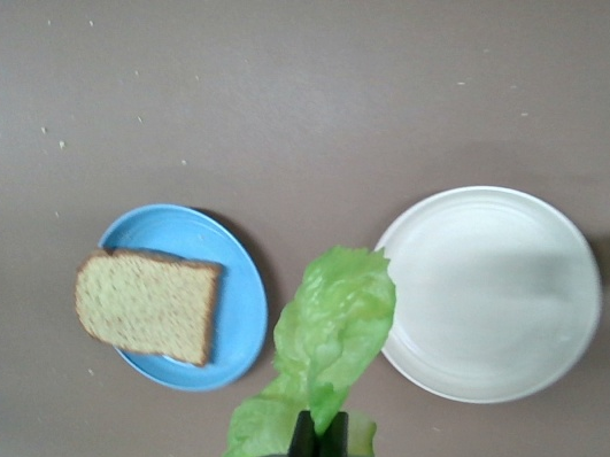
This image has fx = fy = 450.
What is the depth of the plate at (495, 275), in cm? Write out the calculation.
True span ≈ 19.6 cm
Opposite edges: (484, 186), (496, 401)
Apparent span = √((496 − 484)² + (401 − 186)²) = 215 px
Depth = focal length × true span / apparent span = 450 × 19.6 / 215 = 41.0 cm
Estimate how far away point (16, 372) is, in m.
0.561
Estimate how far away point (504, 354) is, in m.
0.415
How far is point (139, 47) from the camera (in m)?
0.425
